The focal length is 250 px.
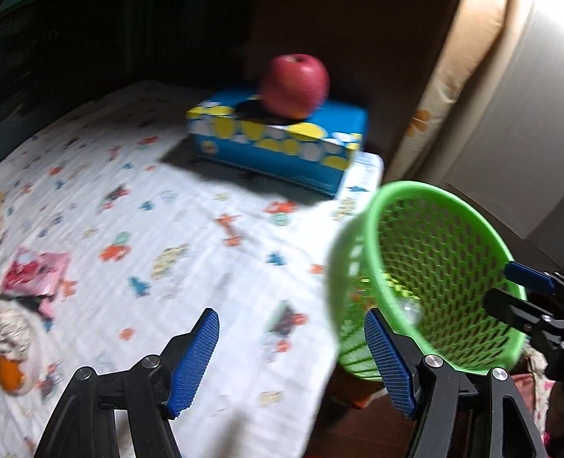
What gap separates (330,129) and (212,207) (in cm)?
17.2

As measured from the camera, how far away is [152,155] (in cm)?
36.0

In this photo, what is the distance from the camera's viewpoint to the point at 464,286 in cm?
32.6

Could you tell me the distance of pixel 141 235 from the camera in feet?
0.862

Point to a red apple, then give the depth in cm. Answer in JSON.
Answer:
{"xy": [295, 85], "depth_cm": 24.7}

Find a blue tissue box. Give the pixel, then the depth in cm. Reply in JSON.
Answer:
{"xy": [278, 142], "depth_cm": 28.7}

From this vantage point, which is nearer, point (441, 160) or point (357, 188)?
point (357, 188)

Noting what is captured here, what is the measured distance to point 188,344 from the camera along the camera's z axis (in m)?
0.084

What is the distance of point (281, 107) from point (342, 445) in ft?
2.879

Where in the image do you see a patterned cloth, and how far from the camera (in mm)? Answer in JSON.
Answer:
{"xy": [168, 235], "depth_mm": 267}

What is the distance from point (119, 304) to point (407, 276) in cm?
45.8

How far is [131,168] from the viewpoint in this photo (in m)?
0.336

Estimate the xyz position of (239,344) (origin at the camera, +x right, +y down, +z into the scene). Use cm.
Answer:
(-3.8, 10.0, 20.0)

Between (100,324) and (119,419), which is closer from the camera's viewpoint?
(119,419)

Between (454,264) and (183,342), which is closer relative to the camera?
(183,342)

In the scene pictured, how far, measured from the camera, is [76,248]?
9.28 inches

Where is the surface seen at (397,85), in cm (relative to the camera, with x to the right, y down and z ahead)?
(17.6, -22.8, 31.5)

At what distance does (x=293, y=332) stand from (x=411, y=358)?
152mm

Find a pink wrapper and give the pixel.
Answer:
(36,274)

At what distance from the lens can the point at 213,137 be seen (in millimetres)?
320

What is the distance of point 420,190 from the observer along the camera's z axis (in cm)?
30.5
